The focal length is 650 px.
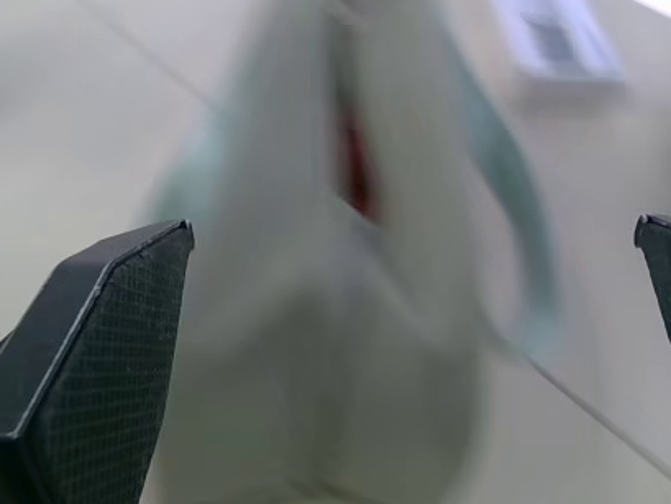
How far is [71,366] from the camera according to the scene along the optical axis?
0.213 feet

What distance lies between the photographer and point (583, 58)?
0.492 meters

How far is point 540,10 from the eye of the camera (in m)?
0.537

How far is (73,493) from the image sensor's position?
0.213 feet

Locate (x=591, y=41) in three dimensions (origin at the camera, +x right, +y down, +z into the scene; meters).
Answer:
(0.208, -0.170, 0.506)

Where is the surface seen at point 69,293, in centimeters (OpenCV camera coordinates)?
(-2.9, 0.4, 7.2)

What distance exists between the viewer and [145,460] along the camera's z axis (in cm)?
8.4

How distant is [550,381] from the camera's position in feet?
0.988

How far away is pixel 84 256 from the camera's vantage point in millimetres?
81

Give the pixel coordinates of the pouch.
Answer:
[332,240]

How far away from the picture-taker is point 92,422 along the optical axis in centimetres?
6.9
